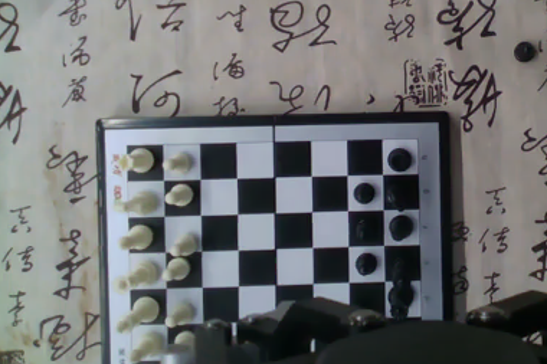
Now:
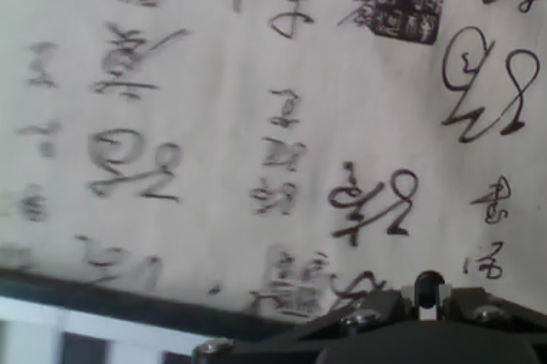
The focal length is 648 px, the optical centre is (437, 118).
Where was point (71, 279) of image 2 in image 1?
[271, 113]
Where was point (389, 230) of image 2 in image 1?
[482, 34]
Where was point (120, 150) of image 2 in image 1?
[289, 16]
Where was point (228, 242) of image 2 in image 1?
[374, 65]
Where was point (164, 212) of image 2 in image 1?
[328, 53]
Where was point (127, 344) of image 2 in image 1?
[322, 140]
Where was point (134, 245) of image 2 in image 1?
[310, 80]
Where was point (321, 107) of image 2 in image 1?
out of view
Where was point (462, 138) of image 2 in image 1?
out of view
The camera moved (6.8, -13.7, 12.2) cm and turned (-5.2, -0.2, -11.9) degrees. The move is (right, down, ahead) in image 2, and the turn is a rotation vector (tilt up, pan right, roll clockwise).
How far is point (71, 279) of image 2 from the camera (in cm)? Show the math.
In image 1: (271, 113)
Lens distortion: small
Without the rotation = (271, 113) rotated by (5.2, 0.2, 11.9) degrees = (283, 20)
Shift in y = 20 - 279 = -259 px
Pixels from centre = 20 - 118 = -98 px
Depth = (focal length * move down - pixels from centre * move ahead) / shift = (648 * (-13.7) - (-98) * 12.2) / (-259) = (-8877.6 - (-1195.6)) / (-259) = -7682 / (-259) = 29.7 cm
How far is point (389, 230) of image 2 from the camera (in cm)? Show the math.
In image 1: (482, 34)
Lens distortion: small
Without the rotation = (482, 34) rotated by (5.2, 0.2, 11.9) degrees = (508, -15)
Shift in y = -15 - 230 = -245 px
Pixels from centre = -15 - 118 = -133 px
Depth = (focal length * move down - pixels from centre * move ahead) / shift = (648 * (-13.7) - (-133) * 12.2) / (-245) = (-8877.6 - (-1622.6)) / (-245) = -7255 / (-245) = 29.6 cm
